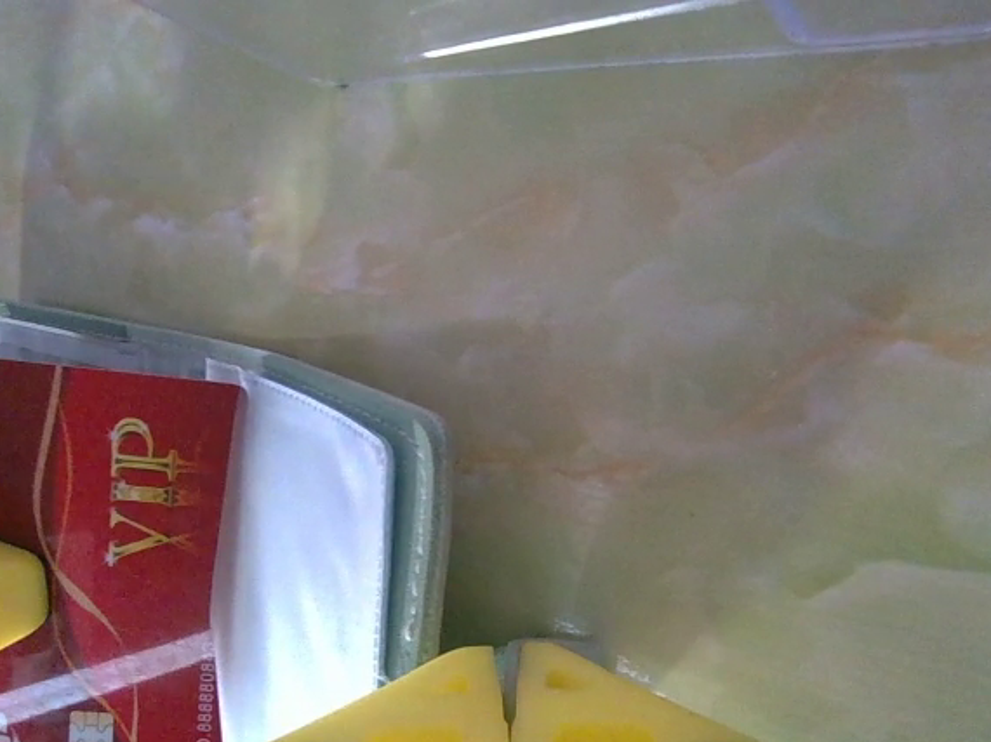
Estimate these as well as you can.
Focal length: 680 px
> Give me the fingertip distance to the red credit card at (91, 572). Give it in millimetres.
87 millimetres
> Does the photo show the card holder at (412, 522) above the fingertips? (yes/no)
Yes
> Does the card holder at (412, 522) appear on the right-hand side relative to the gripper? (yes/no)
No
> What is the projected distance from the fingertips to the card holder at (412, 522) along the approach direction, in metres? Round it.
0.02 metres
